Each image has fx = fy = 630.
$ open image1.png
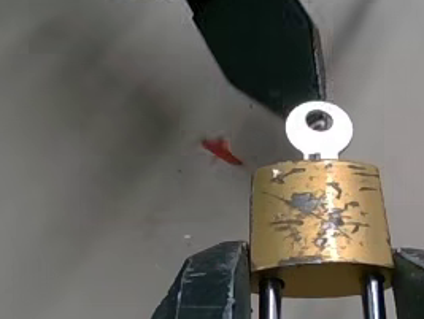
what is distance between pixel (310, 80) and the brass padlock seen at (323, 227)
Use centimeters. approx 6.3 cm
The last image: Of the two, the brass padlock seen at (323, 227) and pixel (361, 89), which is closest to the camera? The brass padlock seen at (323, 227) sits closer.
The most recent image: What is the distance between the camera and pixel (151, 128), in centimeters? Looks like 19.8 cm.
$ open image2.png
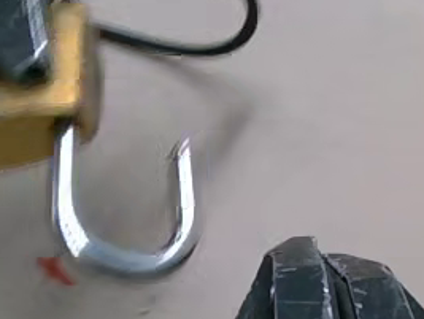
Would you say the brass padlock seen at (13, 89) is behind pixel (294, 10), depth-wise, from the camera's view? Nope
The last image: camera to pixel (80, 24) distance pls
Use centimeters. Pixel (80, 24) sits about 13.1 cm away.
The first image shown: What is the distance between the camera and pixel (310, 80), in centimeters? That's 15.4 cm.
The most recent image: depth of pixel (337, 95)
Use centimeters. Its depth is about 28.6 cm.
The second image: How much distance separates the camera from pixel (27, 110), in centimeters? About 11.7 cm from the camera.
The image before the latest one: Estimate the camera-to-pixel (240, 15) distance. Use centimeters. I'd say 16.7 cm.
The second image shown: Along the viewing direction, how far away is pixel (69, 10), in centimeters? Estimated at 13.3 cm.
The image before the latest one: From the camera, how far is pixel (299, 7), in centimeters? About 16.3 cm.
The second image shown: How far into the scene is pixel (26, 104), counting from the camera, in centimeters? It's 11.7 cm away.
